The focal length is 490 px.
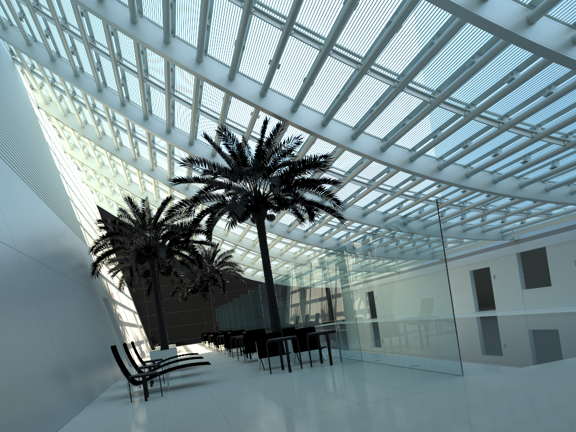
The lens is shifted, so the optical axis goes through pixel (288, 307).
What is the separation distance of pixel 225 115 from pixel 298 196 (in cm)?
481

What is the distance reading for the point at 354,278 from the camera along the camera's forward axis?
35.6 feet

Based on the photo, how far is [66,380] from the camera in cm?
923

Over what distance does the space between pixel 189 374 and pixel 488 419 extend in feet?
34.5

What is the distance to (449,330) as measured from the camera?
7.41 metres

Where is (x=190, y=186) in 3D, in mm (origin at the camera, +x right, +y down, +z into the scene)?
(-5028, -6223, 25264)

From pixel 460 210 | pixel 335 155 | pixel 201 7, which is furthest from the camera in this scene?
pixel 460 210

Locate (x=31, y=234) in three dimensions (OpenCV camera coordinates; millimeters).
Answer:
(-5813, -1652, 11103)

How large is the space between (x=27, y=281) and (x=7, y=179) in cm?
309

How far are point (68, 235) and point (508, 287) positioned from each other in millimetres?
19504

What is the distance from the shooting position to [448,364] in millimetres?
7552

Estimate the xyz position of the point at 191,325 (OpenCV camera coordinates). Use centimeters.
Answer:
(-852, 165, 4333)

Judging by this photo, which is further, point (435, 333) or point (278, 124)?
point (278, 124)

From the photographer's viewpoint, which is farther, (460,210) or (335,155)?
(460,210)

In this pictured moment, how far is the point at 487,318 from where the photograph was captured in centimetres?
2033

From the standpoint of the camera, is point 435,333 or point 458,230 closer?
point 435,333

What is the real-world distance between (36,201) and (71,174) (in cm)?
1657

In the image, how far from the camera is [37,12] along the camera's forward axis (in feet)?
50.8

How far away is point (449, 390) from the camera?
6305mm

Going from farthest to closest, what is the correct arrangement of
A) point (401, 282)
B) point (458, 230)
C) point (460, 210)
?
1. point (458, 230)
2. point (460, 210)
3. point (401, 282)

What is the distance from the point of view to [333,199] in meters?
14.3

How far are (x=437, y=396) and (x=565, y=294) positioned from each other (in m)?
17.4

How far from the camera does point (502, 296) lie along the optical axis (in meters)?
24.2
